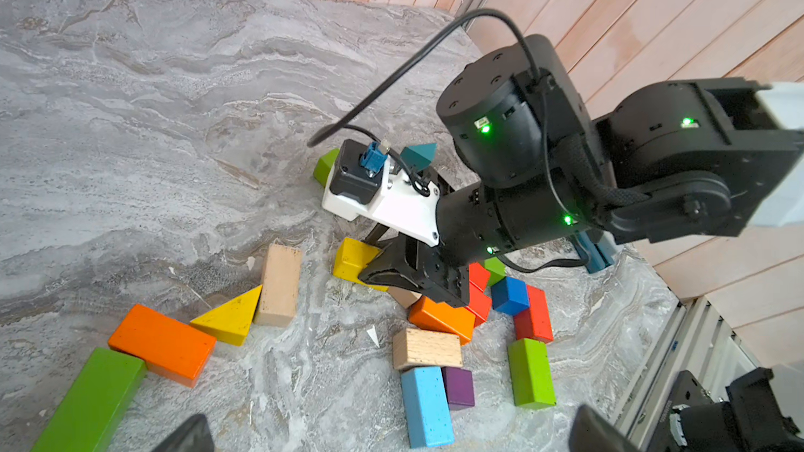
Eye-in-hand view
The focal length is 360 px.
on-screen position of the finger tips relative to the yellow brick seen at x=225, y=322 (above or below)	Below.
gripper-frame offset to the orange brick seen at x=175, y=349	Left: 6 inches, then down: 4 inches, then forward: 5 inches.
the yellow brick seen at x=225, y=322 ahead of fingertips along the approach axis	6 inches.
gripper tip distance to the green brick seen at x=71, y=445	9 inches.
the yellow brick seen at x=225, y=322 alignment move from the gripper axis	Left: 5 inches, then down: 4 inches.
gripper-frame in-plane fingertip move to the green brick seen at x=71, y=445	Left: 7 inches, then down: 4 inches.
